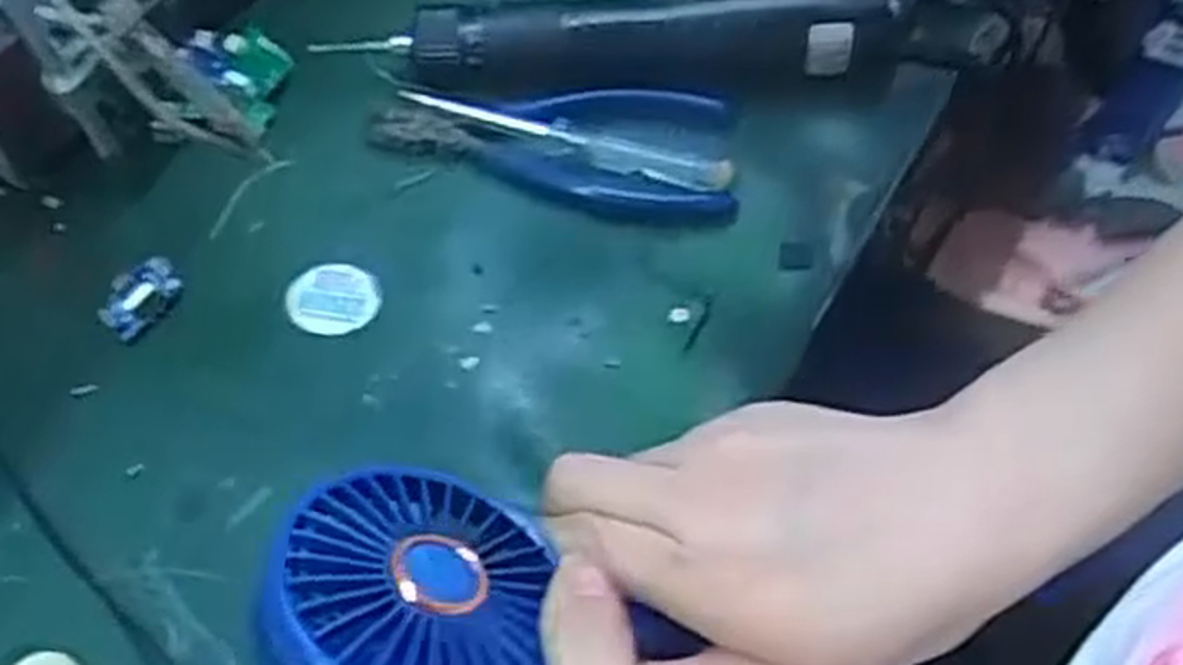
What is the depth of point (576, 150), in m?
0.51
